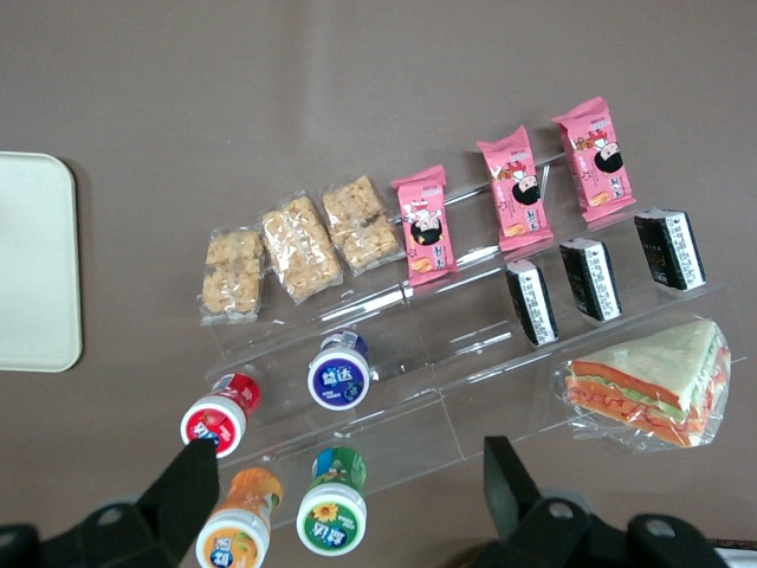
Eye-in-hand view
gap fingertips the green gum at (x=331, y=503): 23.5 cm
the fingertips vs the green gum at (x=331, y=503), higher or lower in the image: higher
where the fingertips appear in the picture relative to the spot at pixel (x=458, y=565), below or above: above
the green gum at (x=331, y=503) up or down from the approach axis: down
